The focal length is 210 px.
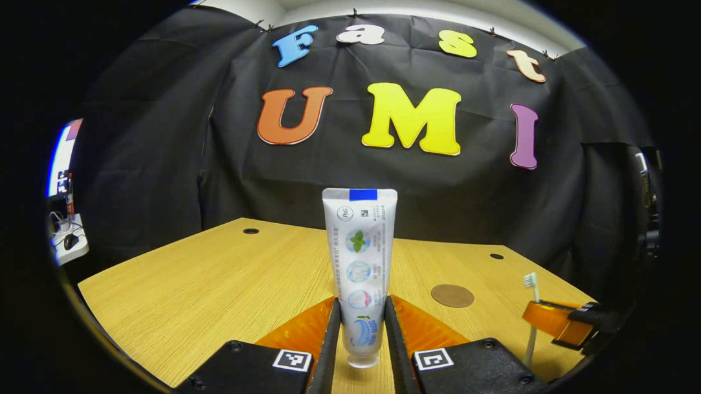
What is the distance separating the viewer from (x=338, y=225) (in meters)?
0.103

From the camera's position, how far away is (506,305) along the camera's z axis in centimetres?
24.4

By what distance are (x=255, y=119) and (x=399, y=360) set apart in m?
0.866

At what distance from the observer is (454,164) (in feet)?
1.974

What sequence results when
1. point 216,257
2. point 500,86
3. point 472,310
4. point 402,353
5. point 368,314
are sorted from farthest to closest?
point 500,86 → point 216,257 → point 472,310 → point 368,314 → point 402,353

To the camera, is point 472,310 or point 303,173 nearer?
point 472,310

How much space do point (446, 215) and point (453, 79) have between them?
0.578m

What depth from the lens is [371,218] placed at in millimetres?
102

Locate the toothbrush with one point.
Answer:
(531, 344)

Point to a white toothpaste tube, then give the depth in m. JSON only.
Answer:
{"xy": [358, 262], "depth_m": 0.106}

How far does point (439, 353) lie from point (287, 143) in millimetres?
748

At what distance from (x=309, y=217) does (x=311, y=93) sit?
0.520m

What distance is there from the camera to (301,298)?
0.280m

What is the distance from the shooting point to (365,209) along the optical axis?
102 millimetres

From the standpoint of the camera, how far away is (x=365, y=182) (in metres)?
0.656

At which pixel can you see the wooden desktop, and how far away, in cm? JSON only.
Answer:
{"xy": [211, 288], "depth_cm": 25.5}

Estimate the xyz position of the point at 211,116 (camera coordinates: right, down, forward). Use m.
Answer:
(-0.584, -0.399, 0.666)

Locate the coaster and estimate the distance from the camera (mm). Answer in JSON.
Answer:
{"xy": [452, 295], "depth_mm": 296}

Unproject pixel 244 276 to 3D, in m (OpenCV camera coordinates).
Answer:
(-0.197, 0.158, 0.316)

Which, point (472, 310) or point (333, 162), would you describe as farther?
point (333, 162)

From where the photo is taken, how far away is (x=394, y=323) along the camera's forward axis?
94 mm
